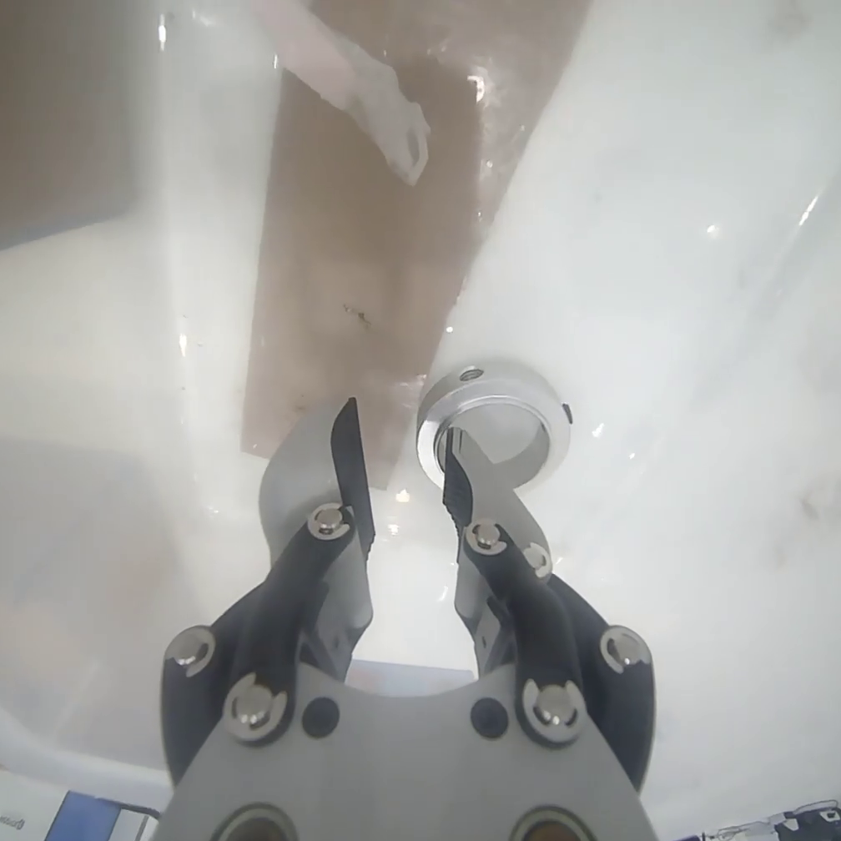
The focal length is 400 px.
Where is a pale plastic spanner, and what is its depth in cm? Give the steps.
Location: (376, 85)
Edge pixels: (323, 99), (367, 52)
Span in pixels = sqrt((367 - 323)**2 + (99 - 52)**2) = 64 px
True span ~ 1.4 cm
Depth = focal length * true span / span in pixels = 400 * 1.4 / 64 = 8.8 cm
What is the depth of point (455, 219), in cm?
10.4
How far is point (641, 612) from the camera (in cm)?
19.4
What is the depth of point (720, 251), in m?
0.104
